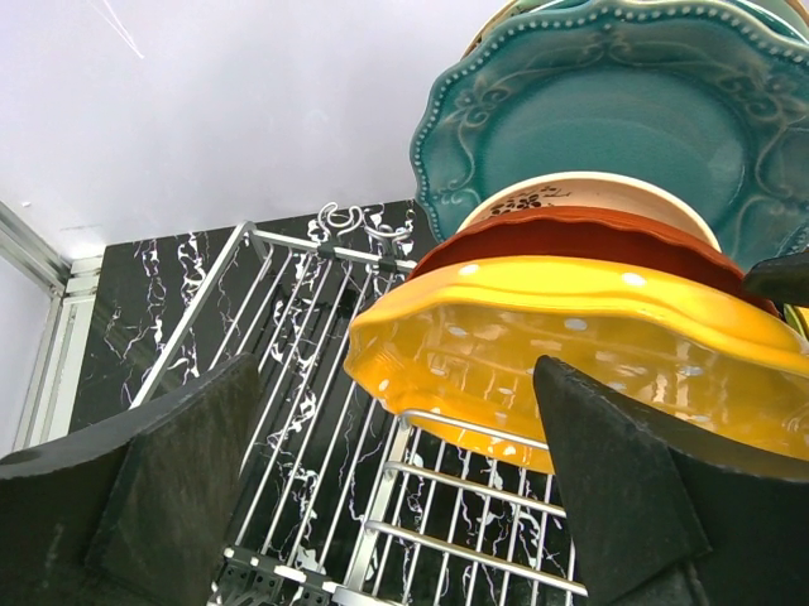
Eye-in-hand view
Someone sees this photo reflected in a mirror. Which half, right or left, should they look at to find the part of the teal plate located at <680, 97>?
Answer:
left
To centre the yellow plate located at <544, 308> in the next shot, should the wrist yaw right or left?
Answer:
right
